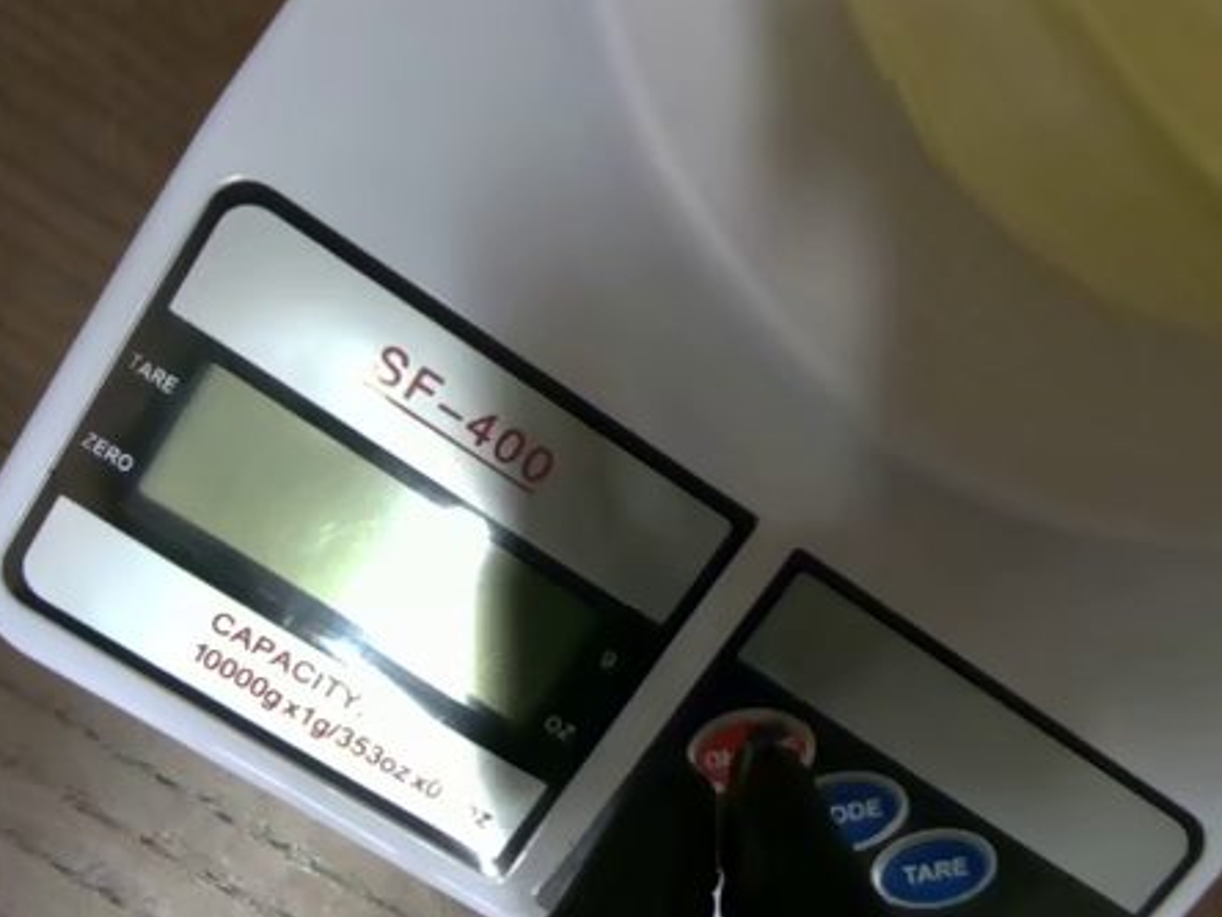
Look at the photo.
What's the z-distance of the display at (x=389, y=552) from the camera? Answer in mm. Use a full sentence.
In this image, the depth of the display at (x=389, y=552) is roughly 101 millimeters.
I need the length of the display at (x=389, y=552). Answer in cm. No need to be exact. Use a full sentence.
The length of the display at (x=389, y=552) is about 5 centimeters.
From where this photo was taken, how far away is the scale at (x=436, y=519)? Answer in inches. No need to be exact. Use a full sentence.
Looking through the camera, the scale at (x=436, y=519) is about 4 inches away.
